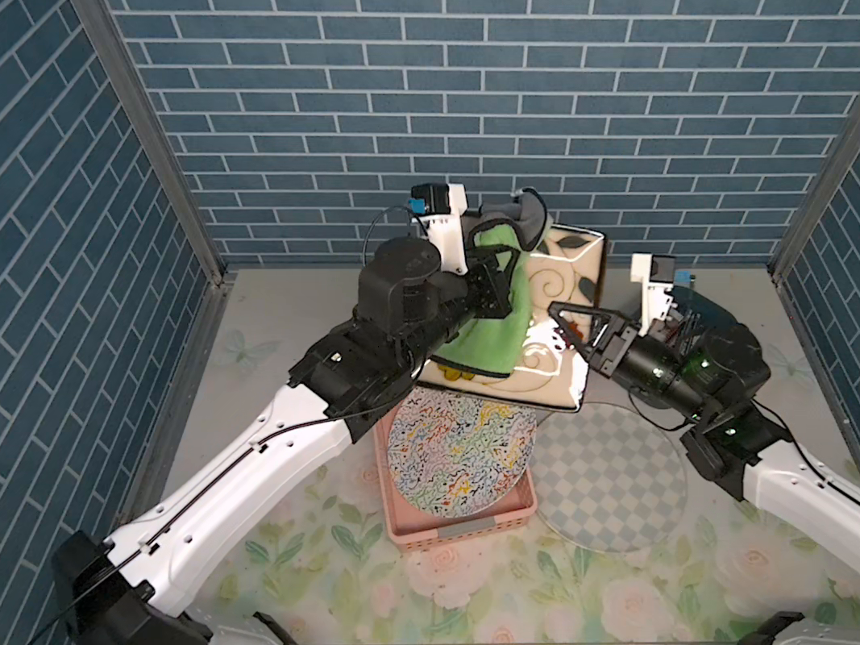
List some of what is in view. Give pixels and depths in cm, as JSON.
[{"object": "pink perforated plastic basket", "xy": [405, 526], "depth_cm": 88.3}]
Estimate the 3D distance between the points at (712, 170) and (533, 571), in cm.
76.1
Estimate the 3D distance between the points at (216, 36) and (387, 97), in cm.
26.7
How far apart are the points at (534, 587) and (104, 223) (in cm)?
83.6
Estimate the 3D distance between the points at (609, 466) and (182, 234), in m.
0.907
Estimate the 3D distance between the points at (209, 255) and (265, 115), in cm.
35.5
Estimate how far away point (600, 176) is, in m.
1.098
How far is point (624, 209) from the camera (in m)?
1.164
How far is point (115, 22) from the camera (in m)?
0.879
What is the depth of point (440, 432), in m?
0.951
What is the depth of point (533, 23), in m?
0.886
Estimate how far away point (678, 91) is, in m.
0.969
